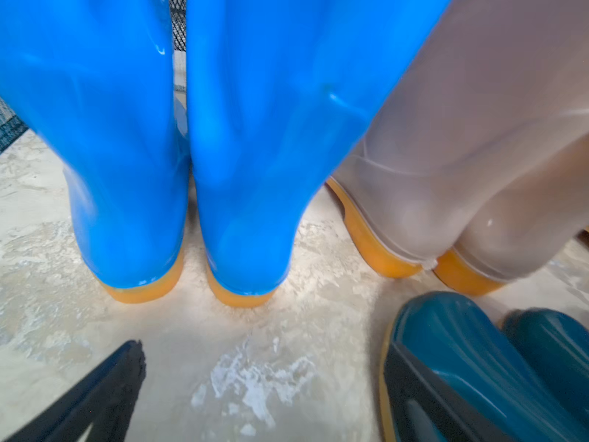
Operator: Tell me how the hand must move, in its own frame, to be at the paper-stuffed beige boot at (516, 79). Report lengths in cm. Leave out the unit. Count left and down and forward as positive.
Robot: -10.8, -8.9, +5.7
